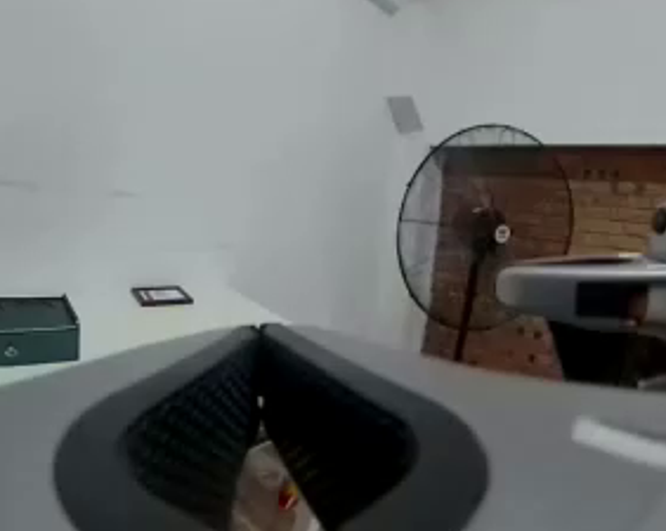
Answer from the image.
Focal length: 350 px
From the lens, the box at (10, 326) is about 0.451 m away.
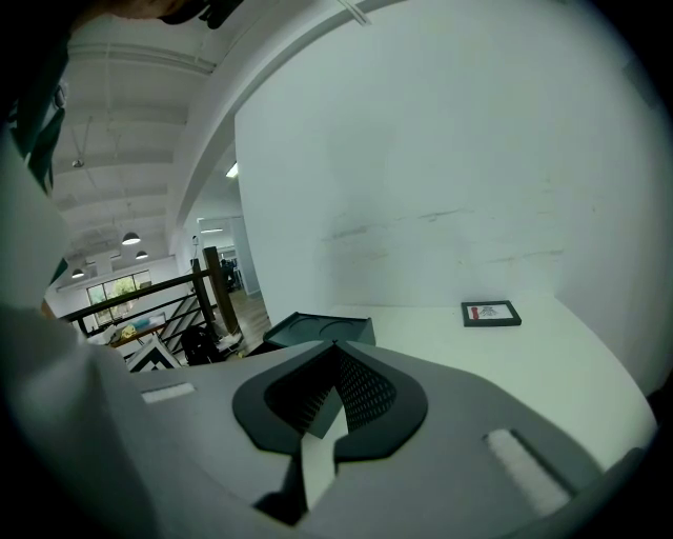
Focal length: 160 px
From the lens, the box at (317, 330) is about 0.371 m away.
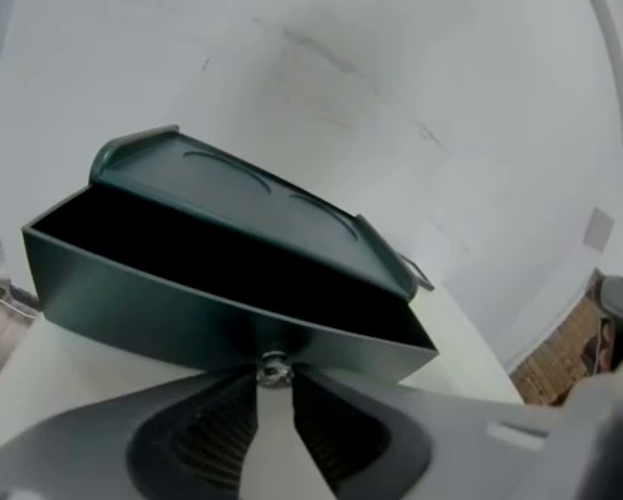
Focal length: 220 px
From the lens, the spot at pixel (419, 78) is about 0.389 m away.
